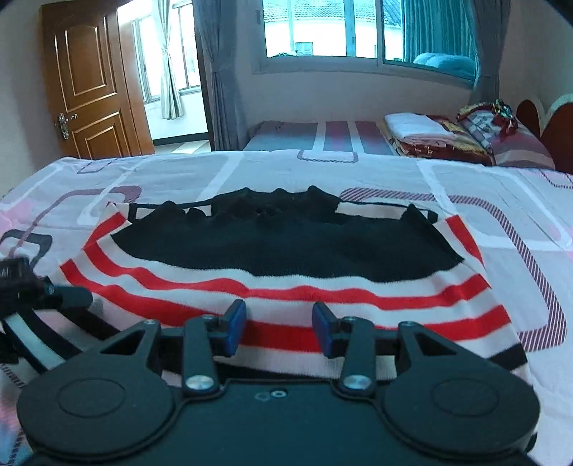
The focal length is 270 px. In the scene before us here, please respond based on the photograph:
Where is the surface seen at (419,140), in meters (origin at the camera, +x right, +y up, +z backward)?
(0.645, 0.482, -1.062)

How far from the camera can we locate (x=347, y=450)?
0.037m

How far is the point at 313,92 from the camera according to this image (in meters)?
1.624

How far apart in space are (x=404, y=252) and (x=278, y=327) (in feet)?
0.454

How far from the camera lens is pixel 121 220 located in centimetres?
30.7

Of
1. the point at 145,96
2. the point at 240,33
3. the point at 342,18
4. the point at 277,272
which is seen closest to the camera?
the point at 277,272

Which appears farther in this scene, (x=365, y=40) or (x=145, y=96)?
(x=145, y=96)

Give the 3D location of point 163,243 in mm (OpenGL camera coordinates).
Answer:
(-127, 0, -267)

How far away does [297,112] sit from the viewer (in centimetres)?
172.3

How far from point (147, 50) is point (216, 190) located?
12.843 ft

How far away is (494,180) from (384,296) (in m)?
0.401

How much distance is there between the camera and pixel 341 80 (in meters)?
1.546

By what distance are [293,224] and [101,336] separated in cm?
21.8

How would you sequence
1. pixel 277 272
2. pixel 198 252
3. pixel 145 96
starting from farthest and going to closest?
pixel 145 96, pixel 198 252, pixel 277 272

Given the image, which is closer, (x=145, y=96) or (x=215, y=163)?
(x=215, y=163)

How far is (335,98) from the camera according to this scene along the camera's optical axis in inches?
64.07

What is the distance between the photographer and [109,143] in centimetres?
168.1

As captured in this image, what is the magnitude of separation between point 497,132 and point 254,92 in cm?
157.9

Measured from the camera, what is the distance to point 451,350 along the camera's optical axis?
0.065m

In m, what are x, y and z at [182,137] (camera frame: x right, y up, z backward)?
(-1.378, 1.474, -3.317)

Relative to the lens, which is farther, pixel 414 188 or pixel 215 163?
pixel 215 163

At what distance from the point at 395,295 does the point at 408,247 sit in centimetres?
6.9

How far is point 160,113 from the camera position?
3.158 m
